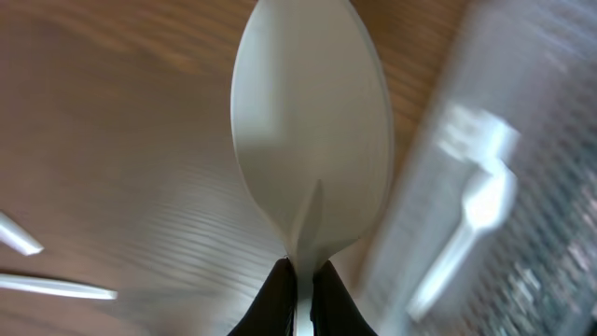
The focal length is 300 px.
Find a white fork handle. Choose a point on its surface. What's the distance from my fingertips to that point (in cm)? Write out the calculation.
Where the fingertips would meet: pixel (297, 275), depth ≈ 9.5 cm
White fork handle: pixel (442, 271), depth ≈ 29.5 cm
Forward = object depth − fingertip depth = 29.5 − 9.5 = 20.0 cm
Right of the fingertips ≈ 14.0 cm
Down from the fingertips ≈ 6.7 cm
Straight-line distance = √(forward² + right² + down²) = √(20.0² + 14.0² + 6.7²) = 25.3 cm
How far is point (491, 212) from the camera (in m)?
0.290
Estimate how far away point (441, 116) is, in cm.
27.3
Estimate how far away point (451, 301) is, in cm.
30.1
